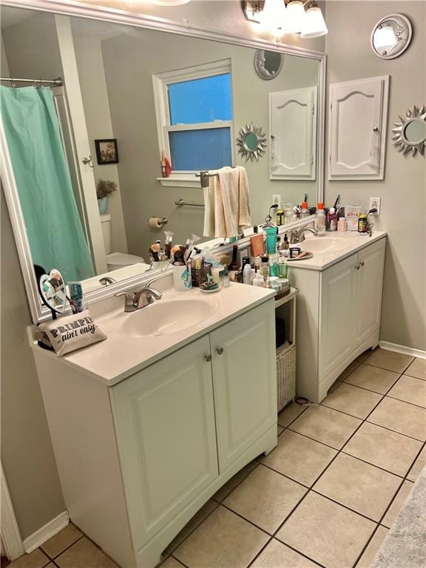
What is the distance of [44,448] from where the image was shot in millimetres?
1728

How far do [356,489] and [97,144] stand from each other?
72.6 inches

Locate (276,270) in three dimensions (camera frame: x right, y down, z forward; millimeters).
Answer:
(345, -74, 2361)

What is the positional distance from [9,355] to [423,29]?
2.69 meters

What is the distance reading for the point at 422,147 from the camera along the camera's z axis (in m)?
2.59

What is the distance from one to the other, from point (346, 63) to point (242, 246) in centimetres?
138

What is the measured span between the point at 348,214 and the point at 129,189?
5.44 ft

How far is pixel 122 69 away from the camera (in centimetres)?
186

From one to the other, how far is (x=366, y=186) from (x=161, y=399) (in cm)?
211

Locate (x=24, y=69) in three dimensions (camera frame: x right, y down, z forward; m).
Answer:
(-0.66, -0.75, 1.53)

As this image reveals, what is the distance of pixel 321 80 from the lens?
2861 millimetres

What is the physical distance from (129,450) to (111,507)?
11.4 inches

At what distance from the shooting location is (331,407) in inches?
98.7

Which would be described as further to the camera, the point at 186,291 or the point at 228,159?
the point at 228,159

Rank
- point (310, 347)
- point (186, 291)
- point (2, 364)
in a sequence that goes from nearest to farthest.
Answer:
1. point (2, 364)
2. point (186, 291)
3. point (310, 347)

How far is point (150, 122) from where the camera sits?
2.06 m

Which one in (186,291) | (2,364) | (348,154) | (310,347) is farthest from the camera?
(348,154)

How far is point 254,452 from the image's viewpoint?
80.4 inches

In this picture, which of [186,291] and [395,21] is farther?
[395,21]

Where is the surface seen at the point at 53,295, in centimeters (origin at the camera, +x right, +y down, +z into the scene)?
(-57, 4, 157)

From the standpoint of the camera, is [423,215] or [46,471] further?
[423,215]

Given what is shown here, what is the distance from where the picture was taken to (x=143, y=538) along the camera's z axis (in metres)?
1.54

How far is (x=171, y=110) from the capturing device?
2172mm
